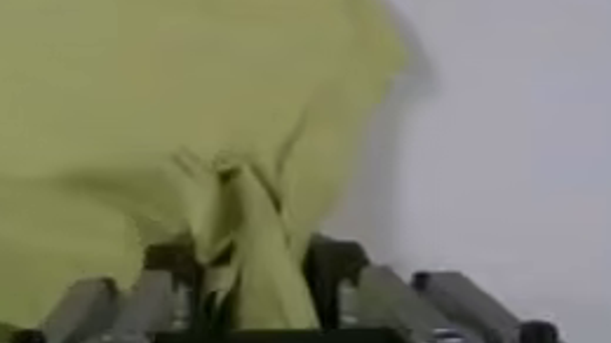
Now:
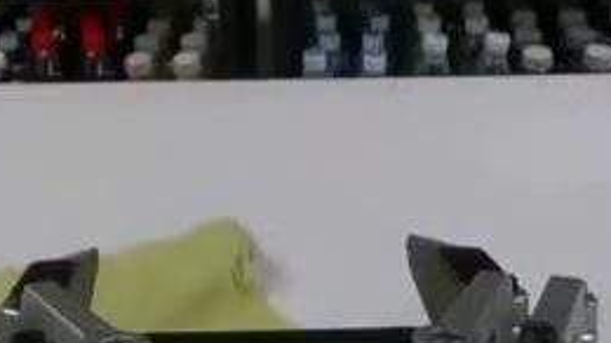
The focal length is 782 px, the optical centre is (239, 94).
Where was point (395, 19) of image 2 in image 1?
out of view
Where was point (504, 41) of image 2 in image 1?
out of view
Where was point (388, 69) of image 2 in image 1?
out of view
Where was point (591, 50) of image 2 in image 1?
out of view
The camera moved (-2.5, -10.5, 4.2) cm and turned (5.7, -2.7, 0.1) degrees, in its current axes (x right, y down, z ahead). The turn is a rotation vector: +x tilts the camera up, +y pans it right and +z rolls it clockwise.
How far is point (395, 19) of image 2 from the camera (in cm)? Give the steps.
Match in image 1: out of view, so can't triangulate
Depth: about 120.4 cm
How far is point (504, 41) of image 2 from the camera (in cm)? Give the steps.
Match in image 1: out of view, so can't triangulate
Depth: about 104.7 cm
